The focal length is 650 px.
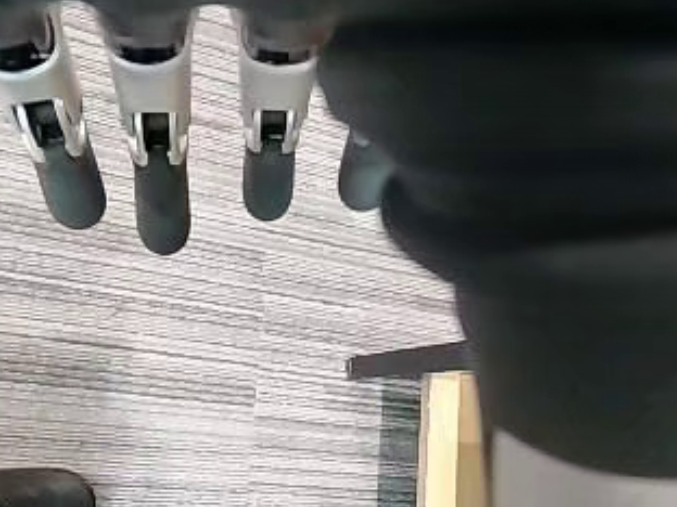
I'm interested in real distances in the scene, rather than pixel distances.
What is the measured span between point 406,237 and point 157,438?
1.703ft

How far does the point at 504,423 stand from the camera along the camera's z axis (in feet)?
0.226

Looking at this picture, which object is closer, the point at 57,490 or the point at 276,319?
the point at 57,490

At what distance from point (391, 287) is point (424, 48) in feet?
2.082

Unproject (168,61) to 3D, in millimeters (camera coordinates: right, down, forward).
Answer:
(-33, -37, 126)

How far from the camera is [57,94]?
13.0 cm

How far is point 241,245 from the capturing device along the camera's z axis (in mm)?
612

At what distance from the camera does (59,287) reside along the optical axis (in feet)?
1.699

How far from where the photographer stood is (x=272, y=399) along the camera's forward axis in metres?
0.597

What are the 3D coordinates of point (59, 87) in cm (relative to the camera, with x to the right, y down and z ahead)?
(-5.7, -3.4, 12.9)

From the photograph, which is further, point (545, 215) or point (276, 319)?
point (276, 319)

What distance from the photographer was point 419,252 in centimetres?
6.8

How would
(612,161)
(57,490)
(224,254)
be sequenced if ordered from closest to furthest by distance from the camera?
(612,161), (57,490), (224,254)

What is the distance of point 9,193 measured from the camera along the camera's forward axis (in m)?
0.511

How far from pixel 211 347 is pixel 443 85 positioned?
544 millimetres

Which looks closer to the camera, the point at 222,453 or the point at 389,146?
the point at 389,146

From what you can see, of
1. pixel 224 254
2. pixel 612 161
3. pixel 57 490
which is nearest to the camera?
pixel 612 161

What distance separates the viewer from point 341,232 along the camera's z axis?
67.0cm

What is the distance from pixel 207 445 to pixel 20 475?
16.4 centimetres

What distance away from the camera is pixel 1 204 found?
0.506 meters

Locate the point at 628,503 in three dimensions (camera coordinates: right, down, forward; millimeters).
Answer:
(27, 24, 65)

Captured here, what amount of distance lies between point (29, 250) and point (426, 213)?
0.518m
